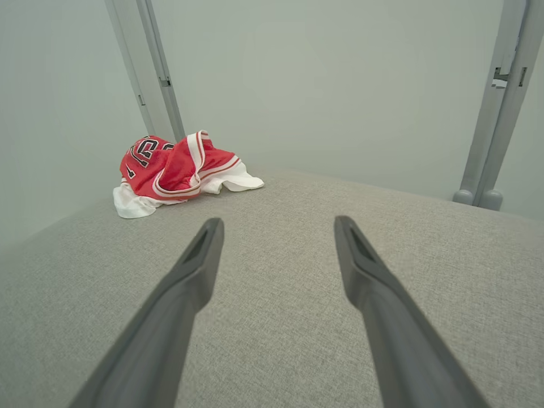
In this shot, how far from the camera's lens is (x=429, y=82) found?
567 mm

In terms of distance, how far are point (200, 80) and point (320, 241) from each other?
2.576ft

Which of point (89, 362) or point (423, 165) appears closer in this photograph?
point (89, 362)

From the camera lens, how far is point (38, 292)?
31.3cm

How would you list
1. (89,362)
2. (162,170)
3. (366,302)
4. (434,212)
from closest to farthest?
(366,302) < (89,362) < (434,212) < (162,170)

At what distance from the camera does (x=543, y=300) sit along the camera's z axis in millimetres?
226

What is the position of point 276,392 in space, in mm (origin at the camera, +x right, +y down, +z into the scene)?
(3, 132, 193)

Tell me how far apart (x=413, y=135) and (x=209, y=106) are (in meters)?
0.630

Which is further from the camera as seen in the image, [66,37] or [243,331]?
[66,37]

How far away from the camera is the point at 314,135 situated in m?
0.770

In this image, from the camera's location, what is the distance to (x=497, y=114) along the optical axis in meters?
0.535

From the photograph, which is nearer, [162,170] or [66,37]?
[162,170]

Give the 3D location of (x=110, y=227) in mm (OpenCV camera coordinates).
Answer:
(-236, 35, 402)

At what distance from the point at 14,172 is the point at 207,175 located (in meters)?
0.622

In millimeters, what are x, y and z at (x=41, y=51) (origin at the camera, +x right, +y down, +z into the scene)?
(-596, -396, 682)

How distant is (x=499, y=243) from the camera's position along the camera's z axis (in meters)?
0.294

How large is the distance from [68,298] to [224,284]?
179mm

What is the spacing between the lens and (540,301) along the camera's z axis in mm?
225

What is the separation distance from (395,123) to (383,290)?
25.88 inches

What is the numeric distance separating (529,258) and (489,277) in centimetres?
6.3

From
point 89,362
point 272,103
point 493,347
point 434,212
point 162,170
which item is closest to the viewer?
point 493,347

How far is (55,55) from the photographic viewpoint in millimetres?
710

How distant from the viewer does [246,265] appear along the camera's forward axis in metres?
0.297
